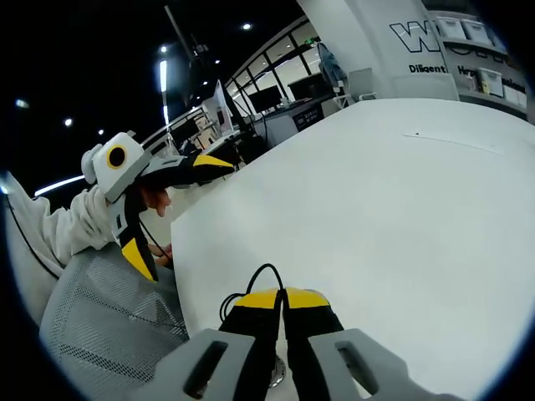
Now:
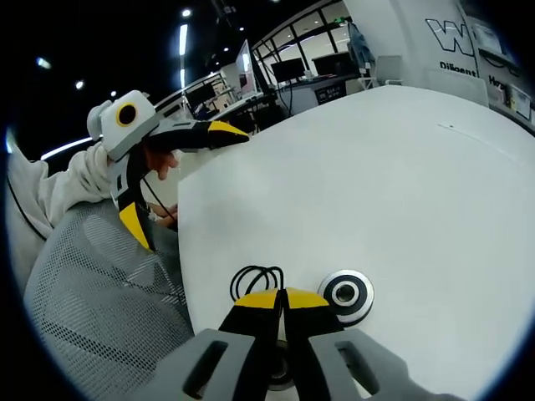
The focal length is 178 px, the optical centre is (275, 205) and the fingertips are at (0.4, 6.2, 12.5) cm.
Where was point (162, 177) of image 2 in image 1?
[161, 214]
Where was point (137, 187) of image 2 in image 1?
[136, 224]
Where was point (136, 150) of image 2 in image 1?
[131, 190]
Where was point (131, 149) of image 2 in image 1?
[126, 189]
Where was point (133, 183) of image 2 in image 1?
[131, 220]
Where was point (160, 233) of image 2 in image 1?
[160, 270]
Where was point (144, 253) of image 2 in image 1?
[145, 292]
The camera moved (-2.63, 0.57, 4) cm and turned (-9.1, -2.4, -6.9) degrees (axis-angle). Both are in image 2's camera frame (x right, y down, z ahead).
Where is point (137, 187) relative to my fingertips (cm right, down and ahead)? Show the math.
Match in image 1: (136, 224)
Lens distortion: too large to triangulate
Depth ≈ 15.0 cm
Right of the camera ≈ -15.1 cm
Down from the camera ≈ -2.0 cm
From the fingertips = (right, down, depth) - fingertips = (-15.1, -2.0, 15.0) - (0.4, 6.2, 12.5) = (-15.5, -8.2, 2.5) cm
Is that point where the fingertips would close? no
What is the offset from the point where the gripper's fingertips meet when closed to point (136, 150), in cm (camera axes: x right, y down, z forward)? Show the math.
Match in image 1: (131, 190)
Lens distortion: too large to triangulate
Depth ≈ 16.1 cm
Right of the camera ≈ -17.1 cm
Down from the camera ≈ -6.7 cm
From the fingertips = (right, down, depth) - fingertips = (-17.1, -6.7, 16.1) - (0.4, 6.2, 12.5) = (-17.5, -12.9, 3.6) cm
Is that point where the fingertips would close? no
